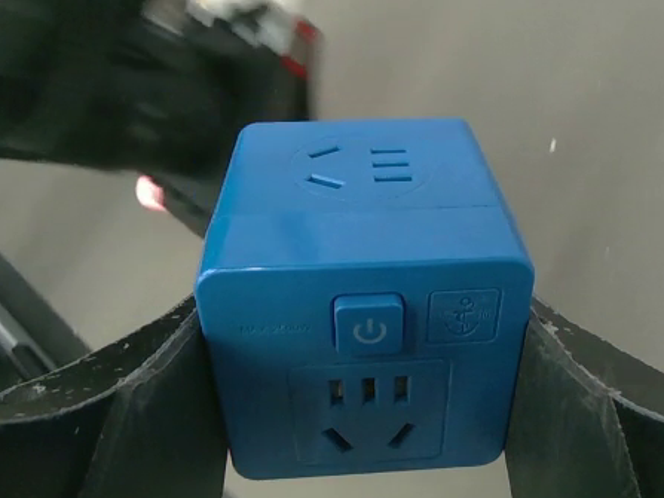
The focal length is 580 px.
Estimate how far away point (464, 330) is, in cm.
10.5
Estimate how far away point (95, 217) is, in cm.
49.9
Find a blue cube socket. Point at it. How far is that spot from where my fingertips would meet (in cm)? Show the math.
Where the fingertips would meet: at (371, 283), depth ≈ 14.9 cm
Blue cube socket: at (367, 277), depth ≈ 9.7 cm
Forward = object depth − fingertip depth = 9.7 − 14.9 = -5.2 cm
Right of the fingertips ≈ 0.1 cm
Down from the fingertips ≈ -0.8 cm
Total distance = √(forward² + right² + down²) = √((-5.2)² + 0.1² + (-0.8)²) = 5.3 cm
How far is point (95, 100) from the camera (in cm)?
18.6
